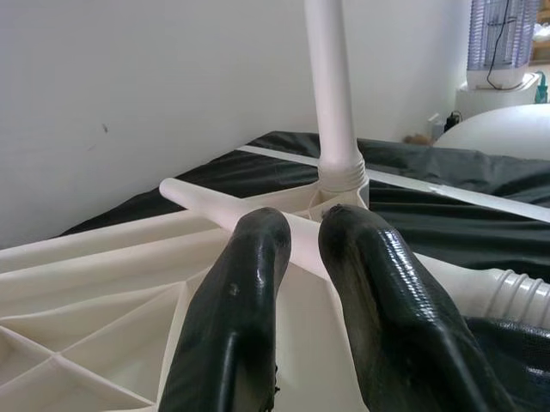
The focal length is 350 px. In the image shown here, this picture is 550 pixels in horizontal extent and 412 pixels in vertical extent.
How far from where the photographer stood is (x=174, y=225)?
14.92 inches

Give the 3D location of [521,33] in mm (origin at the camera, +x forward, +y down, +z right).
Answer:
(1103, -541, 774)

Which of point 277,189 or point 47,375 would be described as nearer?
point 47,375

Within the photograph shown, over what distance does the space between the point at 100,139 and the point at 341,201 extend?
38.0 cm

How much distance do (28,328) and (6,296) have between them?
7.6 cm

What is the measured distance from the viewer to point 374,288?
0.209 ft

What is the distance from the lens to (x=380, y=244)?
69 mm

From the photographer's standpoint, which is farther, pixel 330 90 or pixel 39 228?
pixel 39 228

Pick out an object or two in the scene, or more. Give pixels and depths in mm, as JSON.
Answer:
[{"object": "white appliance", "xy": [503, 51], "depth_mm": 1146}]

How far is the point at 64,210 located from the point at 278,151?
0.352 metres

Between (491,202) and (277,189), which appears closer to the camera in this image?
(491,202)

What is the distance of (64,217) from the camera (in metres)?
0.501

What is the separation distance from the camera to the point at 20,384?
0.232 meters

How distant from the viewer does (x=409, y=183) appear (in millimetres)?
448

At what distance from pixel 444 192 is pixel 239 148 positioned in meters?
0.399

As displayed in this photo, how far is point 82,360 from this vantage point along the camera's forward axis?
0.792ft

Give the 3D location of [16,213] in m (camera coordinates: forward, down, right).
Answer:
(0.459, 0.013, -0.348)

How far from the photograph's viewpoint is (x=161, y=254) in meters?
0.344
